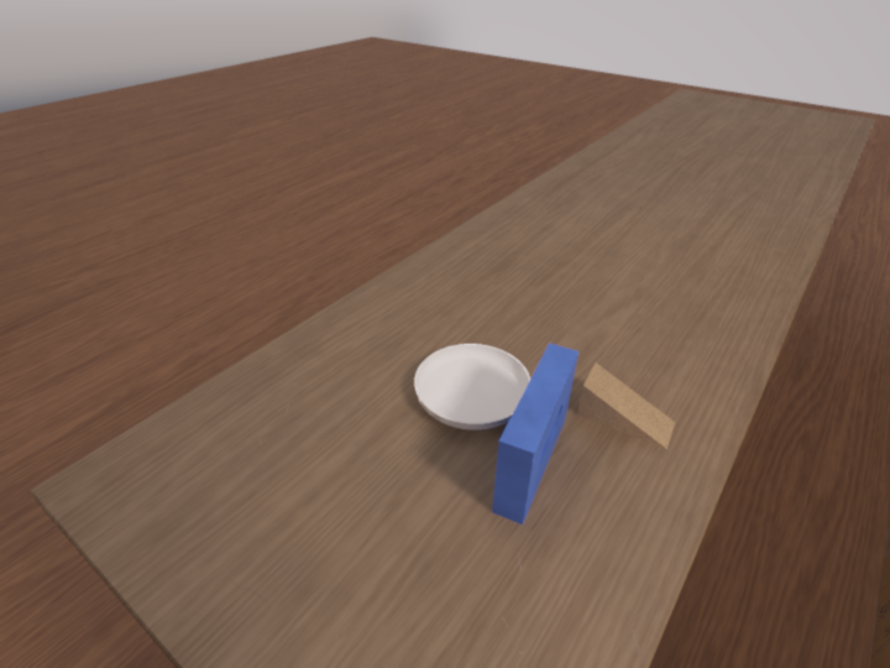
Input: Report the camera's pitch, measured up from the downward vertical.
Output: About 52°
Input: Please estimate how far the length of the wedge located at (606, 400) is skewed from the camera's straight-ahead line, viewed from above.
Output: About 61°
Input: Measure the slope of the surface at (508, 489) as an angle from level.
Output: About 90°
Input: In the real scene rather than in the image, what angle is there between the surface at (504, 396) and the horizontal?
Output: About 0°
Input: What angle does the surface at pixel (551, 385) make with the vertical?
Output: About 90°
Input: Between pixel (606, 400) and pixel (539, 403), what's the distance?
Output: About 0.129 m
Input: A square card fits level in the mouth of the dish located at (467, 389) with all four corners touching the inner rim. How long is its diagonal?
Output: About 0.124 m
